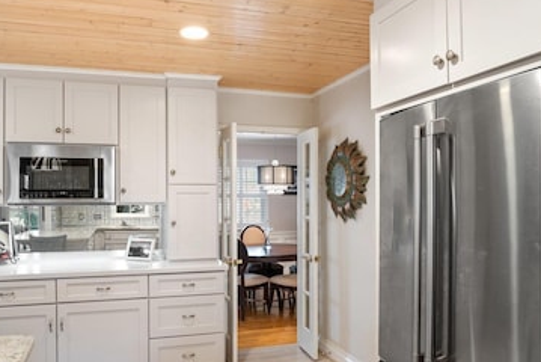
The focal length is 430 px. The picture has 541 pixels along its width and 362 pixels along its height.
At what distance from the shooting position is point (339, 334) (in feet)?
12.3

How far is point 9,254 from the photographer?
130 inches

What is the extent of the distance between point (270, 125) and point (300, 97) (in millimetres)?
417

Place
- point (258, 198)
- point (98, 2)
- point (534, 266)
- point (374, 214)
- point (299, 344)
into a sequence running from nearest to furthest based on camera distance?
point (534, 266), point (98, 2), point (374, 214), point (299, 344), point (258, 198)

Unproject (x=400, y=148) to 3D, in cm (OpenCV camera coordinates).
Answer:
(52, -13, 178)

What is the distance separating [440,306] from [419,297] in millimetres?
92

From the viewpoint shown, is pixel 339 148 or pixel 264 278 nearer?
pixel 339 148

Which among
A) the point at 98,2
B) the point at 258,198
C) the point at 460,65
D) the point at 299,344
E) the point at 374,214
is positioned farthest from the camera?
the point at 258,198

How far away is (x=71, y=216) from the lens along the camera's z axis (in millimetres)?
3583

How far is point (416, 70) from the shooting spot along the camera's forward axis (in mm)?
1814

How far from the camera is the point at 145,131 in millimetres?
3444

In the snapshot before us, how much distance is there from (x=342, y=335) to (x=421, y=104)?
252cm

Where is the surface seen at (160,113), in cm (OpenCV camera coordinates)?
(-89, -53, 348)

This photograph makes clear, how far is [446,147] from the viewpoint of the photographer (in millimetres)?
1527

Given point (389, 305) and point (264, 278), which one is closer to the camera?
point (389, 305)

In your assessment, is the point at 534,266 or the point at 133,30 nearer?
the point at 534,266

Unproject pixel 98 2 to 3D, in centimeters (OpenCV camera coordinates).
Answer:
(-87, -89, 219)

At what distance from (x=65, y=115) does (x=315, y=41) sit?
6.35 ft

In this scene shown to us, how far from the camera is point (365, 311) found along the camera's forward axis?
3.37 meters

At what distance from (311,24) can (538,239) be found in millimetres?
1734

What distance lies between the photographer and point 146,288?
124 inches

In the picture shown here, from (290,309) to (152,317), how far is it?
2640 mm

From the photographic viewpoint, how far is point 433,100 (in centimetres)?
167
